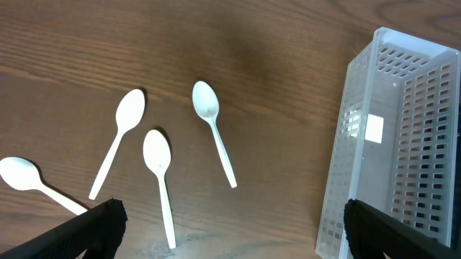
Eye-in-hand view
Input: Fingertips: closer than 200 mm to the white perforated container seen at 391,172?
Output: no
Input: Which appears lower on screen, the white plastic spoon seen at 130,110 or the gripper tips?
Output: the gripper tips
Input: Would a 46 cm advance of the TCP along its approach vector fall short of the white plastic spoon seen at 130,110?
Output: no
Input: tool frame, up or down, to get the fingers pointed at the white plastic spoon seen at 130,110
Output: down
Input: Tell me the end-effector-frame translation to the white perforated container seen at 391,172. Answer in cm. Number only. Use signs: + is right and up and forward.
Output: 26.1, -15.7, 24.2
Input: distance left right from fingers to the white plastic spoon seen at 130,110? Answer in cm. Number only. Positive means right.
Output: -15.1
